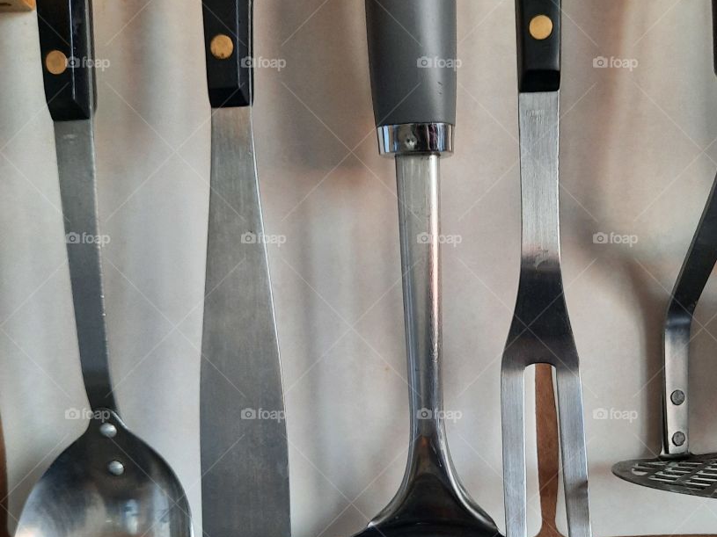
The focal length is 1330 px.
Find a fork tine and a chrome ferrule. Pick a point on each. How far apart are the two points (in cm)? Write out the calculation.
Fork tine: pixel (515, 492), depth ≈ 40.3 cm
Chrome ferrule: pixel (415, 139), depth ≈ 40.5 cm
Gap in the image plane ≈ 11.2 cm
Depth gap = 40.5 - 40.3 = 0.2 cm
Total distance = sqrt(gap in the image plane^2 + depth gap^2) = sqrt(11.2^2 + 0.2^2) = 11.2 cm
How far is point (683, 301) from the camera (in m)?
0.437
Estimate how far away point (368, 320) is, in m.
0.450
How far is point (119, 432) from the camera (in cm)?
44.8
